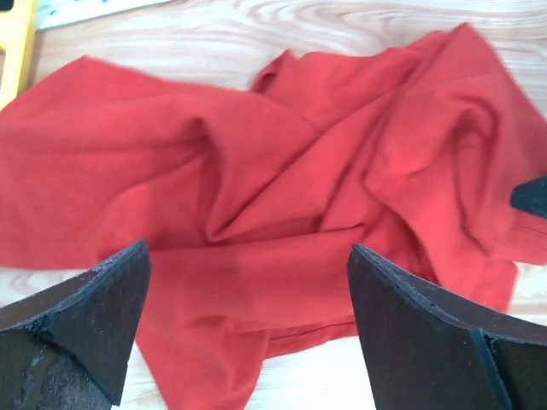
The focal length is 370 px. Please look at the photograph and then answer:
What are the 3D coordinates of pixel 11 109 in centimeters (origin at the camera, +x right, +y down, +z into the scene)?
(-17.2, -6.3, 23.1)

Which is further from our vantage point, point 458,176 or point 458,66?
point 458,66

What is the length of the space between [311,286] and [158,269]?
0.097 meters

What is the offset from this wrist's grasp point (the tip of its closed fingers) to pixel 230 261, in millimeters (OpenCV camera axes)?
(-18, 17, 85)

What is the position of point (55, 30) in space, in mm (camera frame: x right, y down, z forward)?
(-160, -128, 260)

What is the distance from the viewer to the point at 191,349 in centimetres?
23.0

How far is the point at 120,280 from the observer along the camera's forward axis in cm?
11.2

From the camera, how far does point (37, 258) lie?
23.9 cm

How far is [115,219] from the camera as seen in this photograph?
0.239 m

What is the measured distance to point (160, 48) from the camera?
0.276 metres

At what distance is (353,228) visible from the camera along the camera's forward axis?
0.267 metres

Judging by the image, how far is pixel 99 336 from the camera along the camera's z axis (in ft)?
0.315

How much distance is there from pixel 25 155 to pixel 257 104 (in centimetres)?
15.9

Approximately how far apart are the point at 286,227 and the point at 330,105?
0.325 ft

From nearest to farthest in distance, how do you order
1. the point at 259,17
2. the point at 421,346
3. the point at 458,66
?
the point at 421,346, the point at 458,66, the point at 259,17

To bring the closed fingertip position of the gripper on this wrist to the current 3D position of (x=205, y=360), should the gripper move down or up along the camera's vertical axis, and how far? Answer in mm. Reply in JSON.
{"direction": "down", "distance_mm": 82}

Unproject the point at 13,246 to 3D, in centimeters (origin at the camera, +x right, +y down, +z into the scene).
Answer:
(-17.5, 2.8, 23.6)

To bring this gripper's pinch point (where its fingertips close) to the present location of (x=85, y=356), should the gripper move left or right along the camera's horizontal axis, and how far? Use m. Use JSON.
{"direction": "left", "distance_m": 0.037}

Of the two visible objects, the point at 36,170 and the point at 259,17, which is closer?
the point at 36,170

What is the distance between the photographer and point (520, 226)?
0.249 m

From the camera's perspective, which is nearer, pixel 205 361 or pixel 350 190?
pixel 205 361

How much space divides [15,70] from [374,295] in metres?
0.262

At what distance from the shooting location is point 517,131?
0.236 metres

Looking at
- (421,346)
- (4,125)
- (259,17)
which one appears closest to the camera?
(421,346)

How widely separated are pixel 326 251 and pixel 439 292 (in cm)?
15.4

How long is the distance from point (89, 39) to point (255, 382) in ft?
0.901

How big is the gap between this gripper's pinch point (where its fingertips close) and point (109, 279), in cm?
5.9
